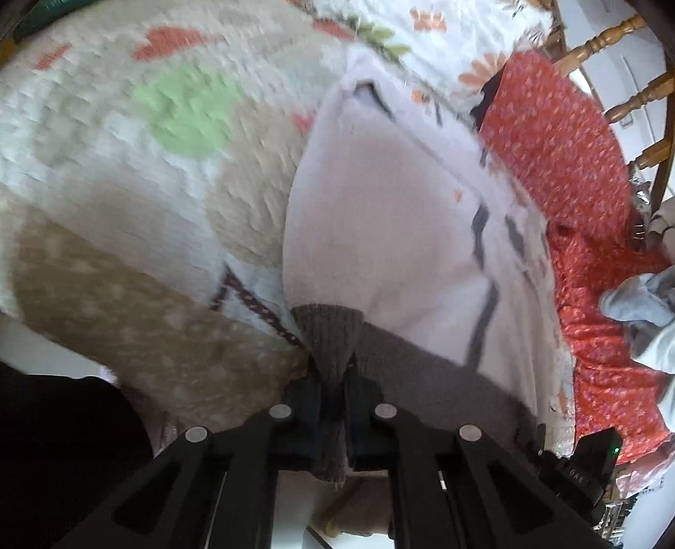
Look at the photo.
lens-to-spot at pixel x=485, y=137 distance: 59.9 cm
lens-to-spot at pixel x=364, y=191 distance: 21.8 cm
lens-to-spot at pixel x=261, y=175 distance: 18.0 cm
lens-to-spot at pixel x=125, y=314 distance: 10.9 cm
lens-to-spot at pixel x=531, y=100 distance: 44.6 cm
